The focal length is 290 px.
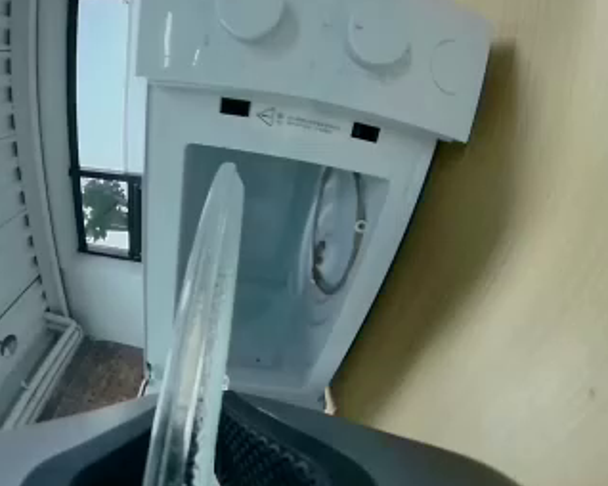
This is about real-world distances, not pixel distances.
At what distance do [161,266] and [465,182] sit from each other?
0.262m

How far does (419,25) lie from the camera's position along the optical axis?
0.162 m

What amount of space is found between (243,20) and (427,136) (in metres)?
0.157

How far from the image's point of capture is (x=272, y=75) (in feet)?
0.538

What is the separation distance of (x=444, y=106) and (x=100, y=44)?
9.388 feet

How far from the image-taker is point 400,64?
17.1 cm

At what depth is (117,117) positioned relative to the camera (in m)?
2.100

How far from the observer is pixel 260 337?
426 mm

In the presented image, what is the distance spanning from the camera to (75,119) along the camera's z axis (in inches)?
78.72

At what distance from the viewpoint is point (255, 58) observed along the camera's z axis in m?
0.158

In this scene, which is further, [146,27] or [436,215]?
[436,215]

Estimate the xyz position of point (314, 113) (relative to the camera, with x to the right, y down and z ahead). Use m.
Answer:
(0.011, -0.093, 0.207)

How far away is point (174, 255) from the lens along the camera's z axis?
235 millimetres

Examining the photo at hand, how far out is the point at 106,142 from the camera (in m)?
2.173

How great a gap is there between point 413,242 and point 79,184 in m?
3.110

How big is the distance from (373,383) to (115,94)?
2.798 meters

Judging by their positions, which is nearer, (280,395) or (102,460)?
(102,460)

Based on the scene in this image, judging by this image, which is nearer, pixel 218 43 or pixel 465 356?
pixel 218 43

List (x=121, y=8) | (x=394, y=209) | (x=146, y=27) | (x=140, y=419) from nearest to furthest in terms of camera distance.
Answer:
(x=140, y=419) < (x=146, y=27) < (x=394, y=209) < (x=121, y=8)

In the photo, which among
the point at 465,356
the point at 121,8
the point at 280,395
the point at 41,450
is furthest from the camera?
the point at 121,8

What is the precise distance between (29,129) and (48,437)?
2981mm

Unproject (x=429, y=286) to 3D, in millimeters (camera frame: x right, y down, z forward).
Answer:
(109, 36, 254)

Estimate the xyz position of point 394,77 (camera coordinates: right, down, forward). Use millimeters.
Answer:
(61, -102, 174)
